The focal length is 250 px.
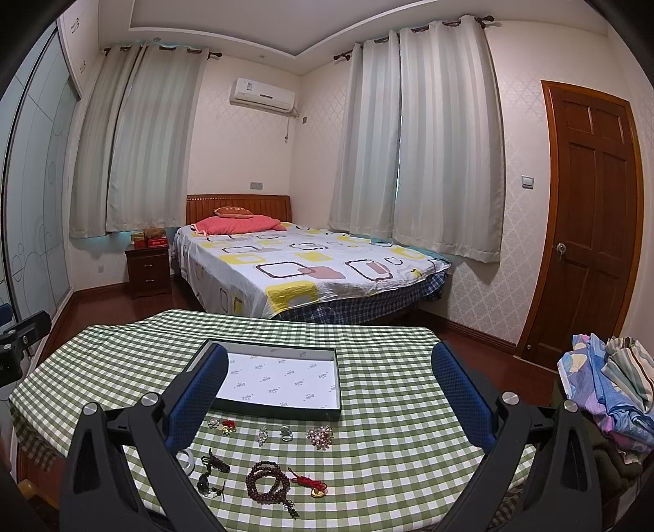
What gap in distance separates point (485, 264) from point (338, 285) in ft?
3.931

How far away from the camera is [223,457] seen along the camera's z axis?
292 millimetres

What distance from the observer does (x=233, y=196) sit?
8.770ft

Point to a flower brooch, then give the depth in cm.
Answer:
[320, 436], 35.8 cm

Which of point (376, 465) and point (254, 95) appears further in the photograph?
point (254, 95)

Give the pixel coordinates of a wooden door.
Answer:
(589, 217)

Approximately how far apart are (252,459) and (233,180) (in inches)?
116.19

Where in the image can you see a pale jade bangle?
[187,460]

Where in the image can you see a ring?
(286,434)

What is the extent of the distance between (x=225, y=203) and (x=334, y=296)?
2.192 meters

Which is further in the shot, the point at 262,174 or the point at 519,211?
the point at 262,174

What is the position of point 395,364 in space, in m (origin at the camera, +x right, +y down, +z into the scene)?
(0.163, 0.229, 0.595)

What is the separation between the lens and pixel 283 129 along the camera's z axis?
9.579 feet

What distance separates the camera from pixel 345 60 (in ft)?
7.258

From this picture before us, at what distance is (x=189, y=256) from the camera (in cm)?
173.7

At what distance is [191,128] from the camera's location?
2.025 m

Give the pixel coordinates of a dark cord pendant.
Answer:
[217,464]

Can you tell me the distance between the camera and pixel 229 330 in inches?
28.68

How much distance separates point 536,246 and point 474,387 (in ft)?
5.858

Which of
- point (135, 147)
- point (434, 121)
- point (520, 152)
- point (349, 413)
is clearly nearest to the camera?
point (349, 413)

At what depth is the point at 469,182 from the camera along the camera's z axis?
149.8cm

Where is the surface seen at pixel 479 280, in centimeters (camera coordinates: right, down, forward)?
(108.4, 5.0, 160.9)
